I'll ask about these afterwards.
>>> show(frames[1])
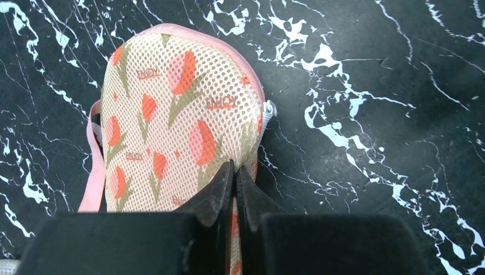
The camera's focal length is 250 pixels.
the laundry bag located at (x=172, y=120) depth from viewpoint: 0.167 meters
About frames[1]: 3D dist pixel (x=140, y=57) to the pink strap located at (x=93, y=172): 0.171 meters
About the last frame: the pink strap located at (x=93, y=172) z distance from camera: 0.277 meters
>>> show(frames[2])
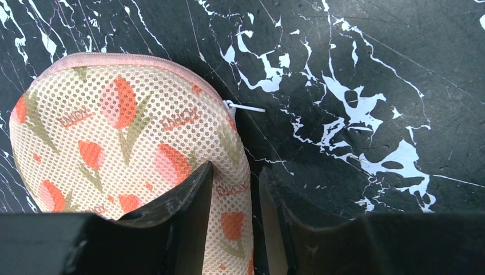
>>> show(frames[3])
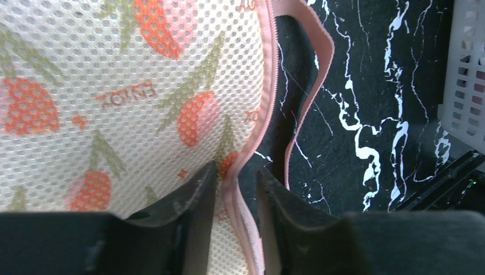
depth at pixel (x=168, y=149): 0.120 meters
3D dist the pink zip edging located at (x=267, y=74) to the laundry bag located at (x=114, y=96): 0.071 meters
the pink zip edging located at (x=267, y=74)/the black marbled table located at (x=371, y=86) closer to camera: The pink zip edging
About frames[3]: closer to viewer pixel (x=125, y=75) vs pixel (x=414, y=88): Pixel (x=125, y=75)
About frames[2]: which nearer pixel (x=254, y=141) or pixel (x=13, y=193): Pixel (x=254, y=141)
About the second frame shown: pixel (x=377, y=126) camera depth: 0.129 meters
